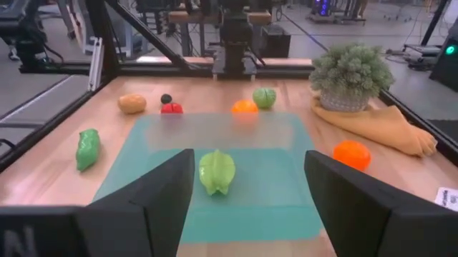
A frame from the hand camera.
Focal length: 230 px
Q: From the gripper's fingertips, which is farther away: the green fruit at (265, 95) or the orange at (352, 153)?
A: the green fruit
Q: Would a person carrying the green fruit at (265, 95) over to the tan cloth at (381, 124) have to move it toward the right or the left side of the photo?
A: right
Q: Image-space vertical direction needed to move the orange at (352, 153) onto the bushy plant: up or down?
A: up
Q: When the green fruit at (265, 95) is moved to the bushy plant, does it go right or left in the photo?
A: right
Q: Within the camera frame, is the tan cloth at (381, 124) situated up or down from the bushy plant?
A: down
